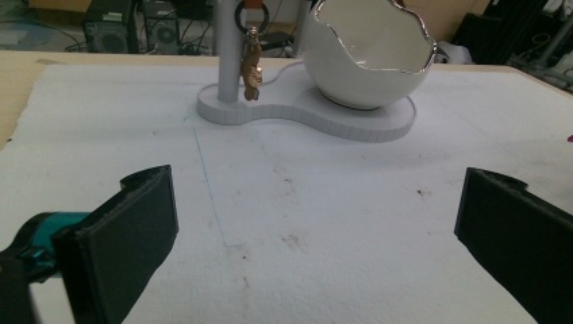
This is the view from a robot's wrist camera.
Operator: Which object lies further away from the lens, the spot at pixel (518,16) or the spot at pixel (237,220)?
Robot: I'd go with the spot at pixel (518,16).
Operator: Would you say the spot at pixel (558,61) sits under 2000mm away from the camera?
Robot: No
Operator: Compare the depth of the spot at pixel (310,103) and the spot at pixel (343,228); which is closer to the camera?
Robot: That's the spot at pixel (343,228).
